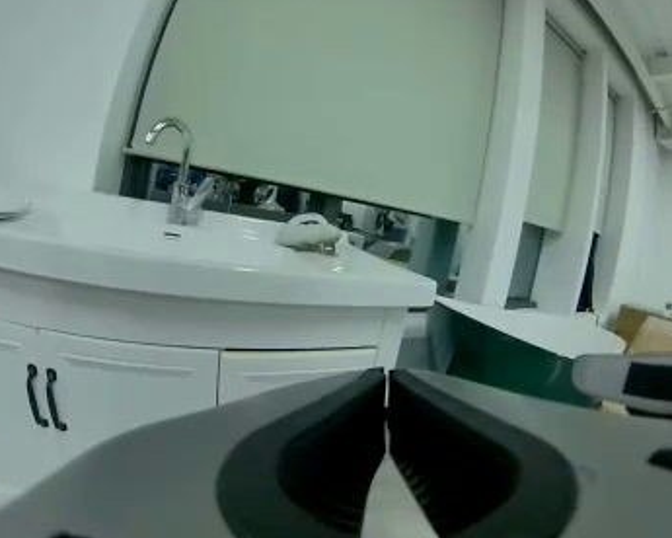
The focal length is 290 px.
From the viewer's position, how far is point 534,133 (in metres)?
1.279

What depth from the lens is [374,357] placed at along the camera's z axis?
0.593 m

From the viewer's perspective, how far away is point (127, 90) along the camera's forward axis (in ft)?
2.460

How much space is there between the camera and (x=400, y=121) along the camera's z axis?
46.46 inches

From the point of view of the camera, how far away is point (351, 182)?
1.183m

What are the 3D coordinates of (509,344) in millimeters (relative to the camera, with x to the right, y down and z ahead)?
(454, 214, 702)

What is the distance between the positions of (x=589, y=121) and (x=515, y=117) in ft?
3.771

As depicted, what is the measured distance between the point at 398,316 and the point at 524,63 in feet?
5.243

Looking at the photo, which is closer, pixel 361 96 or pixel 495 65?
pixel 361 96

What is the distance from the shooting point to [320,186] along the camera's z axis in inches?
45.12

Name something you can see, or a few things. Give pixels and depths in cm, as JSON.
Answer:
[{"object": "vanity", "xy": [129, 351], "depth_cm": 42.9}]

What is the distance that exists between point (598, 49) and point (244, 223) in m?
2.932

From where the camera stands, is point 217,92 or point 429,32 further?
point 429,32

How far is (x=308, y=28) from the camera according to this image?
0.943 metres

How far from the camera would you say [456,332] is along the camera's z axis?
85.6 cm

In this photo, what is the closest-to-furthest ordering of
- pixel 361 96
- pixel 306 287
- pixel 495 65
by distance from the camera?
pixel 306 287, pixel 361 96, pixel 495 65

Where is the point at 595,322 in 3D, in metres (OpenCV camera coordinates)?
(2.261, 0.563, 2.030)

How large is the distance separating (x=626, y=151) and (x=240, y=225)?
132.92 inches
